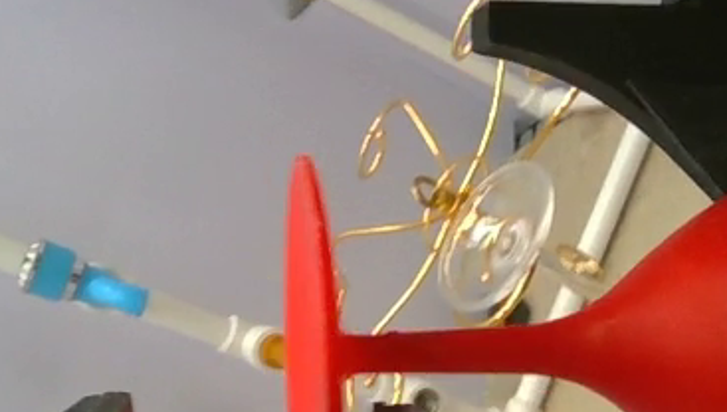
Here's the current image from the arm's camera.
Seen from the camera, the spot at pixel 644,286 lies at a depth of 0.164 m.
From where the picture was taken, the spot at pixel 153,88 is about 0.842 m away.
From the lens, the spot at pixel 197,143 is about 0.848 m away.
In the real scene, the spot at pixel 197,143 and the spot at pixel 343,121 are separated by 0.182 m, point to point.
In this image, the depth of the spot at pixel 317,68 is roughly 0.960 m.
Seen from the camera, the spot at pixel 343,121 lies at a depth of 0.957 m.
